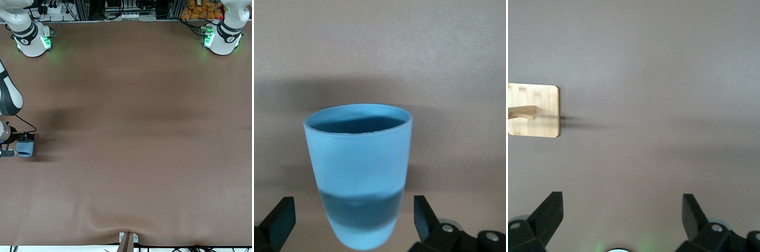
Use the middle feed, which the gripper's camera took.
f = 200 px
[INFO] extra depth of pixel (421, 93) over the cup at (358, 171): 1.7 in
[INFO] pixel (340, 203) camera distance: 5.5 in
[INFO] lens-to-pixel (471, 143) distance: 7.3 in
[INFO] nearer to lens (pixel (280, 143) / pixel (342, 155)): Pixel (342, 155)
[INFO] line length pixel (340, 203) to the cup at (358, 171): 1.2 in
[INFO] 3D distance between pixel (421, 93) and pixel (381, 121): 1.6 in
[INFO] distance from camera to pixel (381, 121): 7.1 in
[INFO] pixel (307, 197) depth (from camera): 7.8 in
